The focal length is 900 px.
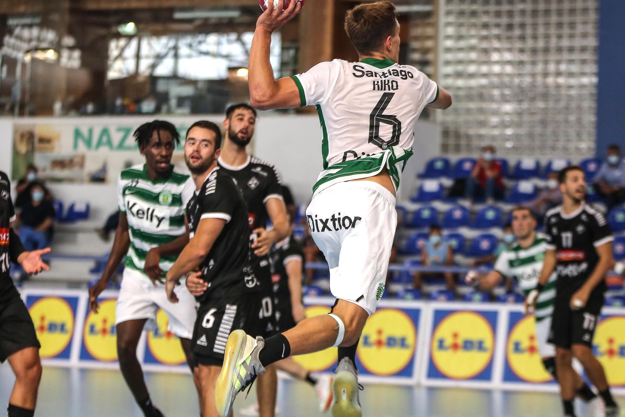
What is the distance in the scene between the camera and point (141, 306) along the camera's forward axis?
616 centimetres

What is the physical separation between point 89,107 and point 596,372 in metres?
12.6

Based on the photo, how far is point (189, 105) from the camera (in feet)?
55.6

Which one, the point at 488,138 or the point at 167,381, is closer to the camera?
the point at 167,381

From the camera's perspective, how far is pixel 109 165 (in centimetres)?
1741

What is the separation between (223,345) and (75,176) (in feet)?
43.3

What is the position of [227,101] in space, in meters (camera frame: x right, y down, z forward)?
(-1.57, -1.97, 16.63)

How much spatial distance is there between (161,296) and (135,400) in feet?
9.24

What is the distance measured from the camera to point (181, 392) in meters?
9.63

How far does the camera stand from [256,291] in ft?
17.8

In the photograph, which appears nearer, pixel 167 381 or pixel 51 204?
pixel 167 381

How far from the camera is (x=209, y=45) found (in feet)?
56.2

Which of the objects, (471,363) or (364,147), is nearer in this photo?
(364,147)

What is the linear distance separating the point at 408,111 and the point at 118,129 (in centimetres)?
1349

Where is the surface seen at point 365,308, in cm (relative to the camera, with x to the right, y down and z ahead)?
(25, 48, 430)

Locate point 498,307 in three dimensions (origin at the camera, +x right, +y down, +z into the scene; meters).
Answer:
(2.26, 1.20, 10.99)

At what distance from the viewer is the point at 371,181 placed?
4408mm

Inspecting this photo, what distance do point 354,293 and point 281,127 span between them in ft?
41.0

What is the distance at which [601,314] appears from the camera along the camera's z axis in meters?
10.7

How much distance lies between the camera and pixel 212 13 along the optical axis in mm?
17295

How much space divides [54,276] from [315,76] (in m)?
12.3

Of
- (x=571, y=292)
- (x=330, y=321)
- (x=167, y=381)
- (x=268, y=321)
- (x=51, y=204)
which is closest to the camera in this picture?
(x=330, y=321)

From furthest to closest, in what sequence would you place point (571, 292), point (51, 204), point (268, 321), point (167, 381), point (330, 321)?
point (51, 204) > point (167, 381) > point (571, 292) > point (268, 321) > point (330, 321)
